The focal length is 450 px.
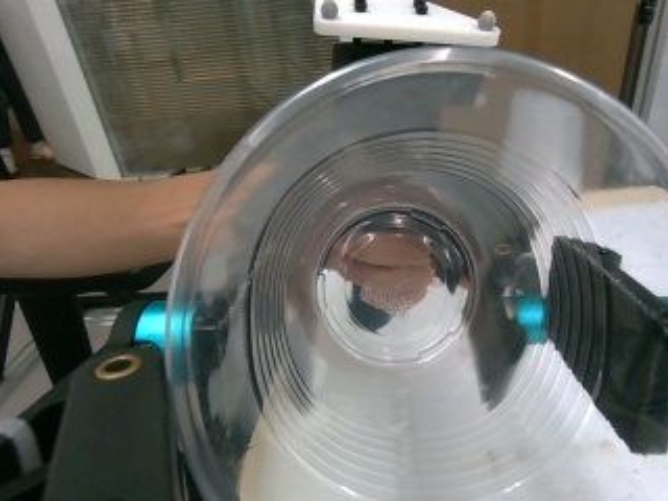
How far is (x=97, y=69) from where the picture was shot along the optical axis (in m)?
2.033

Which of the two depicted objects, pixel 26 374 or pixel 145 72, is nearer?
pixel 26 374

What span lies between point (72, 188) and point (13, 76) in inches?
83.87

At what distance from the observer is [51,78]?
201.9cm

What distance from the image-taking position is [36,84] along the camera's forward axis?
205.6 centimetres

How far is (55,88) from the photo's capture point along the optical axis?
80.22 inches

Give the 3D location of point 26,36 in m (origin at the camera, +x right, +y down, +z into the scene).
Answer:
(-1.253, -0.876, 1.943)

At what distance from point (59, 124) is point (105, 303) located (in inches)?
33.54

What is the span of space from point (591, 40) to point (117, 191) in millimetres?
1690

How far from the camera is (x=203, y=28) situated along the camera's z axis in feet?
6.289

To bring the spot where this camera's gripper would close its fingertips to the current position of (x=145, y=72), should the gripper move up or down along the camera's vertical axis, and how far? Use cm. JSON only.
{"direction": "up", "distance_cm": 78.3}

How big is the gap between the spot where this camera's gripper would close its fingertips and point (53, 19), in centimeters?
233.1

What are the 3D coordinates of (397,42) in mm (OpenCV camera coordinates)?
(27, -88, 190)

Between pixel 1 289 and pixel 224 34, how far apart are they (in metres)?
1.752

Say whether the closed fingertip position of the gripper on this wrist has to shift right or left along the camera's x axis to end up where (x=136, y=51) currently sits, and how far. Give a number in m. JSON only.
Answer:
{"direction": "left", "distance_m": 0.849}

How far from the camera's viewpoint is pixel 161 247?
382 millimetres

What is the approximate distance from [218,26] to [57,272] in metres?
1.795

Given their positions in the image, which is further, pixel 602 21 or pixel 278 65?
pixel 278 65

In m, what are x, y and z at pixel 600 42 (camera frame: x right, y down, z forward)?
(0.926, -0.723, 1.500)

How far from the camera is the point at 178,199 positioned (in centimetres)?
37.0

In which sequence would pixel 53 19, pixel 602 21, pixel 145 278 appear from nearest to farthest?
pixel 145 278
pixel 602 21
pixel 53 19

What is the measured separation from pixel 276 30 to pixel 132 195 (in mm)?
1768

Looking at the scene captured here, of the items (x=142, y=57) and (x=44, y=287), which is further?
(x=142, y=57)

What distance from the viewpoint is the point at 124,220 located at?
1.233ft

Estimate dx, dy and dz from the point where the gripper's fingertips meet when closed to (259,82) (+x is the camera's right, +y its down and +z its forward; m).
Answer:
(-0.339, -0.750, 1.916)

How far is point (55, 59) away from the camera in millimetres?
1976

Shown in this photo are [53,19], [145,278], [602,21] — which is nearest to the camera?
[145,278]
